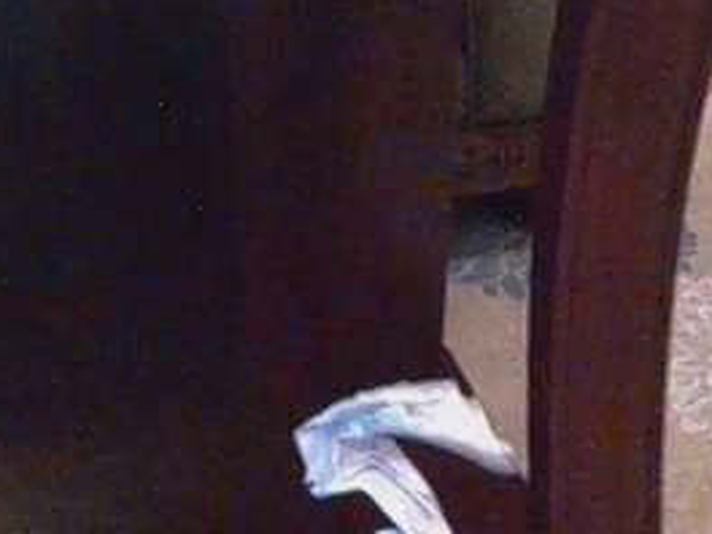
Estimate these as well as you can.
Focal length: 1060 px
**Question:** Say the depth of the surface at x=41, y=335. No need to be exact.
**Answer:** 600 millimetres

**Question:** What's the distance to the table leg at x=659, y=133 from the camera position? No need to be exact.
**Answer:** 491 millimetres

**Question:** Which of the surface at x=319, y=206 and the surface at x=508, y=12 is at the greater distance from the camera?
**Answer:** the surface at x=508, y=12

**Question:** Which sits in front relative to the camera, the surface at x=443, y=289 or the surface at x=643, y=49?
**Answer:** the surface at x=643, y=49

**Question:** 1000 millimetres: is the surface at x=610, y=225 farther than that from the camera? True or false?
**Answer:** false

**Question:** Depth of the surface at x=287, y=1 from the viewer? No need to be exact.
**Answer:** 715 millimetres

